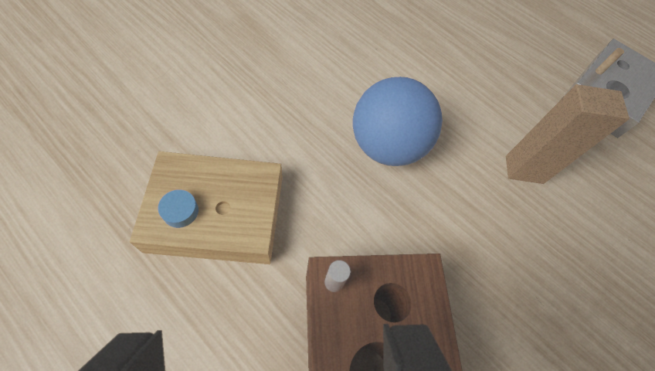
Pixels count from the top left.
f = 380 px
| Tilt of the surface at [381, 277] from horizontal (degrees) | 0° |
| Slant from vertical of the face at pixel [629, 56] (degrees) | 90° |
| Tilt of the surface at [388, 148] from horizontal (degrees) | 75° |
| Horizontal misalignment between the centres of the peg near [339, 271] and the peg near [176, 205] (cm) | 11 centimeters |
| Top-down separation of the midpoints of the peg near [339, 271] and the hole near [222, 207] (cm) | 9 centimeters |
